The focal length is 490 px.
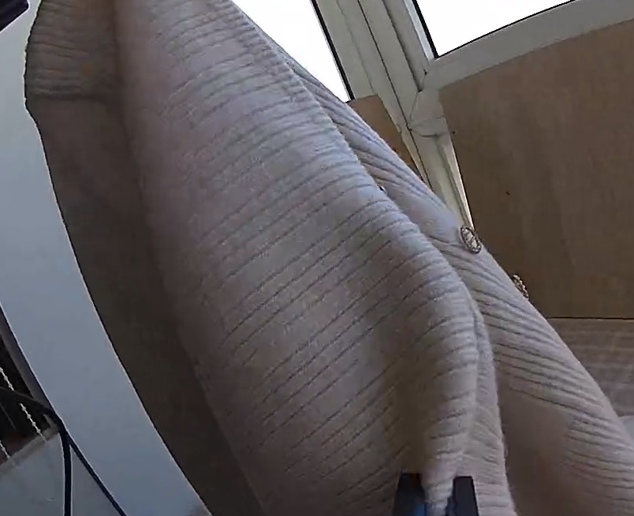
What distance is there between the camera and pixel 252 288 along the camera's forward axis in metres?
0.12

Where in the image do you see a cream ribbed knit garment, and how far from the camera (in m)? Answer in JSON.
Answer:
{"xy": [308, 278], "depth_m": 0.123}

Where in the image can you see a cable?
(67, 506)

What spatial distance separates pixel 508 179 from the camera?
68.8 centimetres

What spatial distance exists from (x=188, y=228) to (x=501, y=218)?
67.2 centimetres

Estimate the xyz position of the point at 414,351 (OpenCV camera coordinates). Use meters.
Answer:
(0.024, 0.023, 0.114)

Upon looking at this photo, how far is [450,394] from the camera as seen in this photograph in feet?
0.35

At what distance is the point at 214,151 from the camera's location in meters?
0.13

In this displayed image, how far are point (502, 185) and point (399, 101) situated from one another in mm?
291

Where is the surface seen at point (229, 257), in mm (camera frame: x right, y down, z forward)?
(-23, -1, 124)

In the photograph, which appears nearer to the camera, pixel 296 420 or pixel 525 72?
pixel 296 420

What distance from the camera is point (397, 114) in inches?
34.85

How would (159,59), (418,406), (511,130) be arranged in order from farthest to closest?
(511,130), (159,59), (418,406)

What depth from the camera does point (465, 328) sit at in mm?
112

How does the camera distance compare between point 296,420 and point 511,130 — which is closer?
point 296,420

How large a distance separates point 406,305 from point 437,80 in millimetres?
778

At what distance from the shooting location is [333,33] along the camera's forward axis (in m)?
0.88

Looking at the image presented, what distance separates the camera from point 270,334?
121mm

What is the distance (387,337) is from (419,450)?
0.096ft
